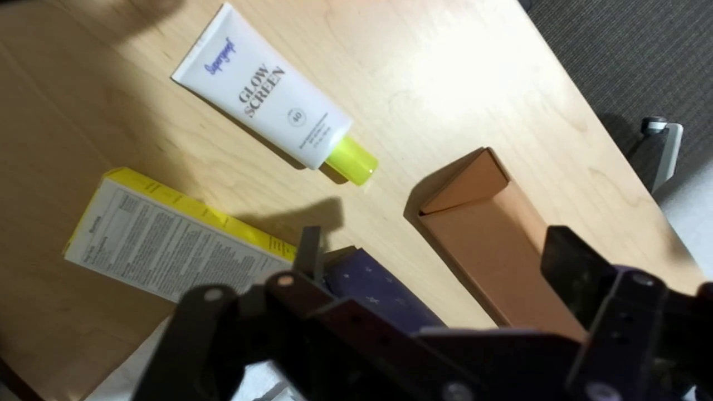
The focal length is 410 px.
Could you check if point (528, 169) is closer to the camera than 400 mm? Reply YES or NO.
YES.
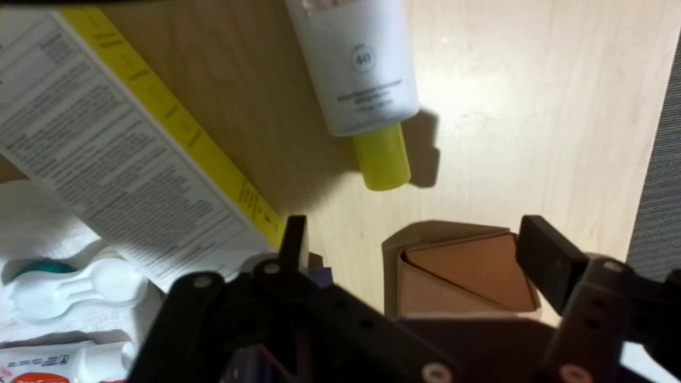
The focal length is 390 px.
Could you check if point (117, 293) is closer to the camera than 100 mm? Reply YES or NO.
NO.
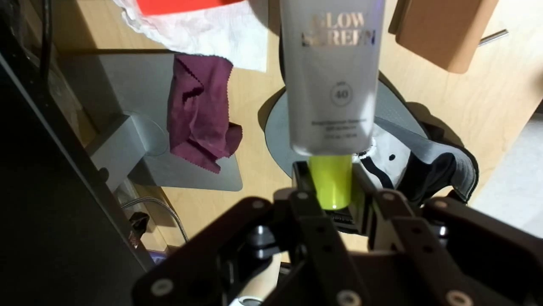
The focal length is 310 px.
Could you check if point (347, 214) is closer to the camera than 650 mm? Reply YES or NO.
YES.
